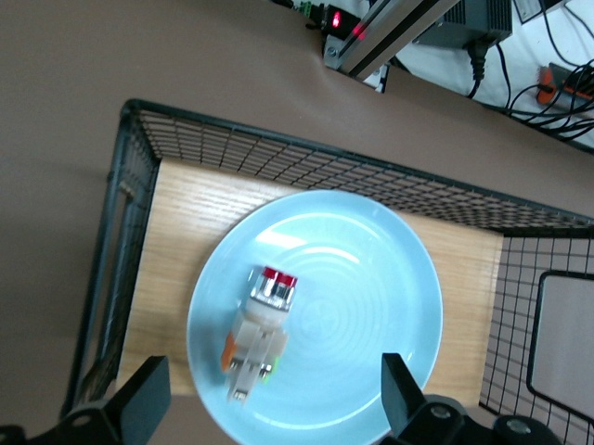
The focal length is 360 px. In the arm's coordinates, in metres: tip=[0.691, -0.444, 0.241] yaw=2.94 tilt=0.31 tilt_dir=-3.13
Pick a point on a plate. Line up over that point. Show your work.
Plate: pixel (368, 298)
Where the gripper would land: (256, 329)
Gap right in the image ≈ 0.095 m
Gap up in the image ≈ 0.002 m
Image right, in the arm's axes = (cos(yaw), sin(yaw)) = (cos(2.94), sin(2.94)) = (-0.980, 0.200)
Image up, in the arm's axes = (-sin(yaw), cos(yaw)) = (-0.200, -0.980)
Move = gap right × image right + gap up × image up = 0.095 × (-0.980, 0.200) + 0.002 × (-0.200, -0.980) = (-0.093, 0.017) m
New position = tip + move = (0.691, -0.444) + (-0.093, 0.017) = (0.598, -0.427) m
Distance to move = √((-0.093)² + 0.017²) = 0.095 m
Lined up before moving (within 0.02 m)? 0.095 ≥ 0.02, so no
